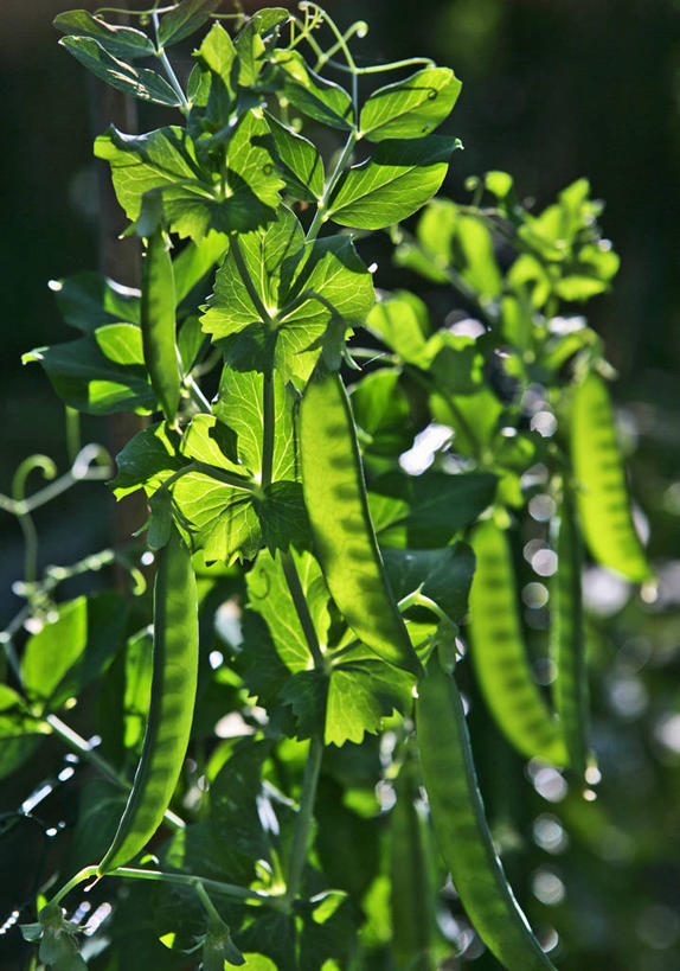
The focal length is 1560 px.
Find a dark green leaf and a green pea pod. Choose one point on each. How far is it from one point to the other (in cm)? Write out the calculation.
Dark green leaf: at (392, 183), depth ≈ 39.0 cm
Green pea pod: at (162, 704), depth ≈ 37.1 cm
Difference in the image plane ≈ 13.9 cm
Depth difference = 39.0 - 37.1 = 1.9 cm
Total distance = sqrt(difference in the image plane^2 + depth difference^2) = sqrt(13.9^2 + 1.9^2) = 14.0 cm
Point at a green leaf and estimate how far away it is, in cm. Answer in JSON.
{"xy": [197, 178], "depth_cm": 36.9}
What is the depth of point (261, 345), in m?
0.374
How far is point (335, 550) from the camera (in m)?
0.373
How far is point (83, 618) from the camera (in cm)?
47.3
